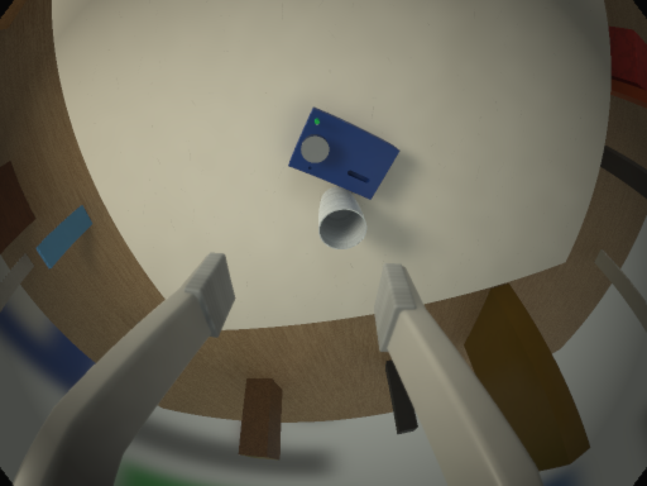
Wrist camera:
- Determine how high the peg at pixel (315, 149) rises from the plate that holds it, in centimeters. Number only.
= 1.5
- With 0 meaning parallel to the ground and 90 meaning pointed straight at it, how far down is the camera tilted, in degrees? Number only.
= 54
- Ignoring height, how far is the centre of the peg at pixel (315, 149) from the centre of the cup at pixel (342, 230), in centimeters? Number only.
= 10.5
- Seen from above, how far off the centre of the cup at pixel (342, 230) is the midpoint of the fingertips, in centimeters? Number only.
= 11.4
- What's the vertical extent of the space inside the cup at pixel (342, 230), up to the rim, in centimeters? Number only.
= 7.5
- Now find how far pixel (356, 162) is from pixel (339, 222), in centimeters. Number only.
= 10.7
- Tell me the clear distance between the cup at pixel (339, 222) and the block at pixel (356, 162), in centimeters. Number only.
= 0.6
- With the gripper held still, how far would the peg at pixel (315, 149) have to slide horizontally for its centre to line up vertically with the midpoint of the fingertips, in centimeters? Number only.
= 1.0
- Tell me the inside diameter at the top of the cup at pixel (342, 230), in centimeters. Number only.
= 6.1
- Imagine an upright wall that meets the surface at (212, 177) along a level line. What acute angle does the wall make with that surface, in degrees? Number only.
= 90
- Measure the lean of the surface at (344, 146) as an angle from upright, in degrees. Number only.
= 90
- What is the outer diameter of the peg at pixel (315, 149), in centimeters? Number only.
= 3.5
